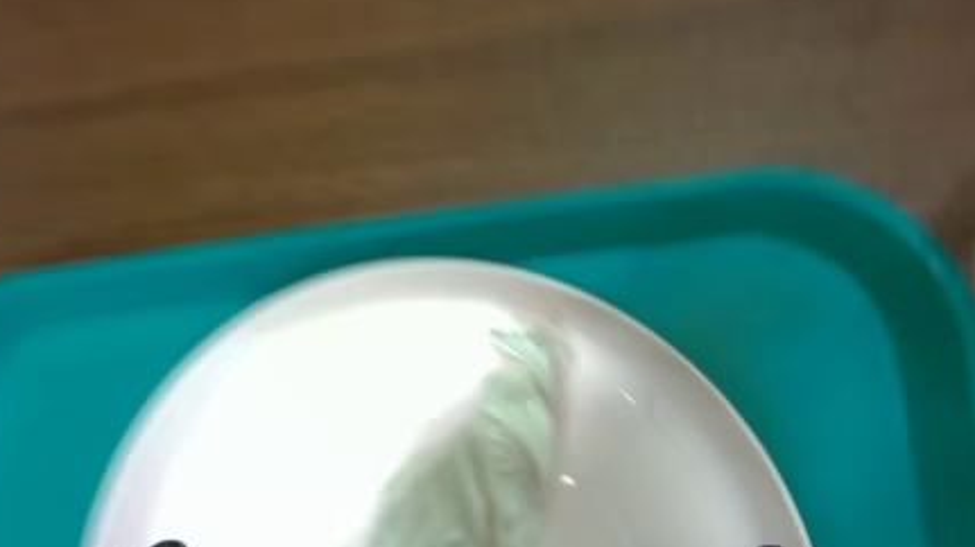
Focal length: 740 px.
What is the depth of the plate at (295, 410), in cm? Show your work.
Real size ~ 17.6 cm
Edges: (100, 493), (785, 490)
Size in the image = sqrt((785 - 100)**2 + (493 - 490)**2) = 685 px
Distance from the camera = focal length * real size / size in the image = 740 * 17.6 / 685 = 19.0 cm
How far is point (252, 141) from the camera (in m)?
0.24
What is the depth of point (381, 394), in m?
0.20
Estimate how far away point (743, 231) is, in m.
0.19
